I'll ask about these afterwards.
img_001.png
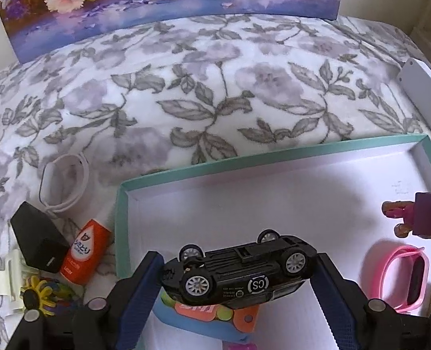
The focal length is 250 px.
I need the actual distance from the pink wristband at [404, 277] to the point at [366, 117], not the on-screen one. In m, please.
Approximately 0.17 m
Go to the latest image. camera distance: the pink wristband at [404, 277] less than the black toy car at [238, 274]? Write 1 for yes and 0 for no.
0
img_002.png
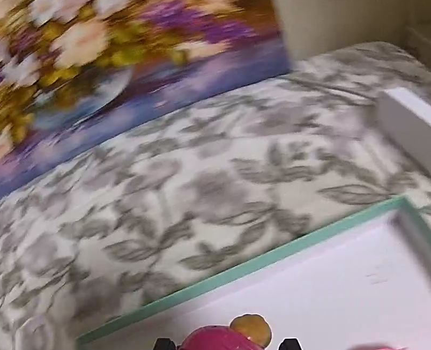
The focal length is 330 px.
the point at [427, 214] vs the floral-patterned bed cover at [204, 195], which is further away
The floral-patterned bed cover at [204, 195]
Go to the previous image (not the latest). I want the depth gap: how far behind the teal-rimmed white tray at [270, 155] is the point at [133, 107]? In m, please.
Approximately 0.06 m
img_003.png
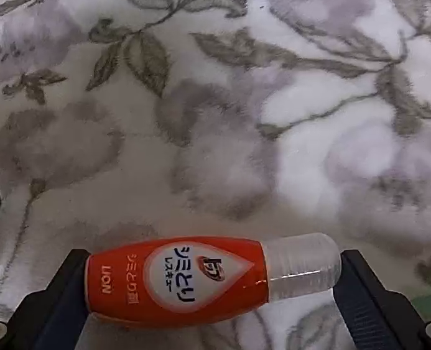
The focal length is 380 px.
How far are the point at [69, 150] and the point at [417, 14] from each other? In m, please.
Approximately 0.19 m
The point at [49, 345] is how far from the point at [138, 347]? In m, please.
Approximately 0.06 m
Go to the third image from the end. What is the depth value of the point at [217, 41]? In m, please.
Approximately 0.28 m
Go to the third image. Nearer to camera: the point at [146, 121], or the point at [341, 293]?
The point at [341, 293]
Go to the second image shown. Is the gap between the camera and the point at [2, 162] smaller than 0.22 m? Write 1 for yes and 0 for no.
0
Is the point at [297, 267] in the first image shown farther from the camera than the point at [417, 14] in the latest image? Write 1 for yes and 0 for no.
0
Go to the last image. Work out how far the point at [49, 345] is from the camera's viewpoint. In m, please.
Approximately 0.08 m
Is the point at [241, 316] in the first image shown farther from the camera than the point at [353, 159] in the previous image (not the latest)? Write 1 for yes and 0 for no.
0
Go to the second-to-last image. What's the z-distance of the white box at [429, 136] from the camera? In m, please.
Approximately 0.25 m
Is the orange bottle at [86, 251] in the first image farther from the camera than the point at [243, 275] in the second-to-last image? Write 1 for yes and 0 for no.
0
